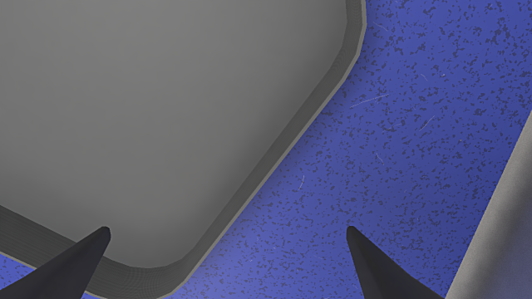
The horizontal offset in the image from the tool tip to the tray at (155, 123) is seven centimetres to the left.
Measured in the wrist cam image, the spot at (268, 36)'s vertical distance from the end effector's aim line is five centimetres up.
In this image, the spot at (268, 36) sits on the gripper's right.
The tray lies ahead of the gripper tips, along the gripper axis, by sixteen centimetres.
The straight-line distance between the gripper tips and the spot at (253, 219) is nineteen centimetres.
From the end effector fingertips to the spot at (433, 152) it is twenty-three centimetres.
The distance between the lens and the spot at (268, 36) is twenty-five centimetres.
